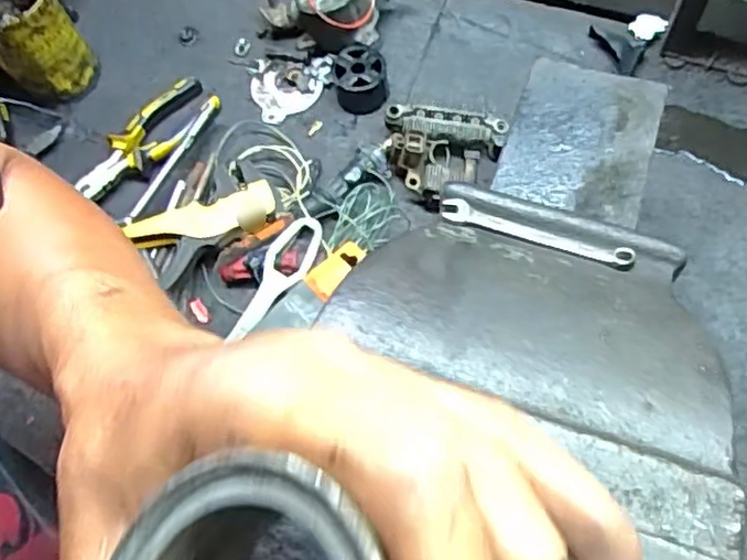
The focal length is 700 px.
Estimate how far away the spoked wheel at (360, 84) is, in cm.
66.6
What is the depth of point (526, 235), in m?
0.403
